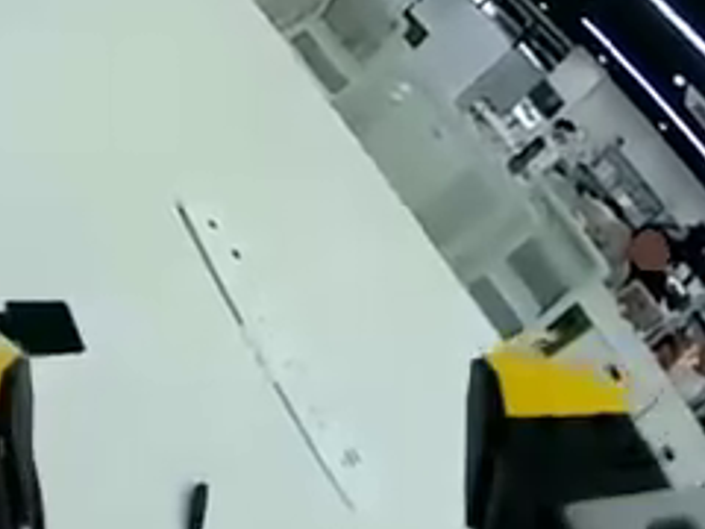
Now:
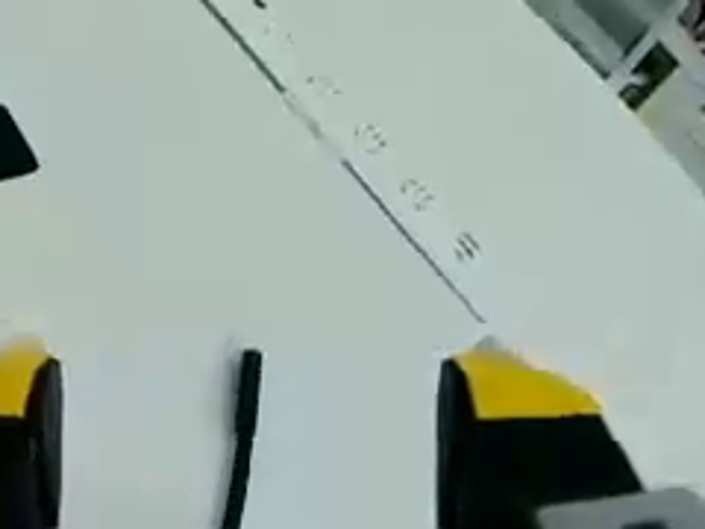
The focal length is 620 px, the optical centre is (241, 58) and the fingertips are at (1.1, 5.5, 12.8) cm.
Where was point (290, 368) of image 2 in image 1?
[223, 504]
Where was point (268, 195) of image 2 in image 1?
[222, 397]
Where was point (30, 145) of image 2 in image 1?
[80, 334]
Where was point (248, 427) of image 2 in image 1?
[197, 527]
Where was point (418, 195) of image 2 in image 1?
[322, 417]
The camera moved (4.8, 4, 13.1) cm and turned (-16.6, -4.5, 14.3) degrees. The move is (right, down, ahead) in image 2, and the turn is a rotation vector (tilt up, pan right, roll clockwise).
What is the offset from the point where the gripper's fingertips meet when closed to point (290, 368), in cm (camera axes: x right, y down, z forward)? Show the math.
In image 1: (223, 504)
Lens distortion: too large to triangulate
Depth ≈ 21.6 cm
Right of the camera ≈ 1.9 cm
Down from the camera ≈ 11.9 cm
Offset = (right, down, depth) - fingertips = (1.9, 11.9, 21.6) - (1.1, 5.5, 12.8) = (0.8, 6.4, 8.8) cm
Would closing now pinch that exact spot? no
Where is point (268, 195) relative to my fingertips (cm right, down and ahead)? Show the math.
In image 1: (222, 397)
Lens distortion: too large to triangulate
Depth ≈ 28.5 cm
Right of the camera = (x - centre x) · depth / focal length = (268 - 241) · 28.5 / 620 = 1.2 cm
Down from the camera = (y - centre y) · depth / focal length = (195 - 58) · 28.5 / 620 = 6.3 cm
Offset = (right, down, depth) - fingertips = (1.2, 6.3, 28.5) - (1.1, 5.5, 12.8) = (0.1, 0.8, 15.7) cm
Would closing now pinch that exact spot? no
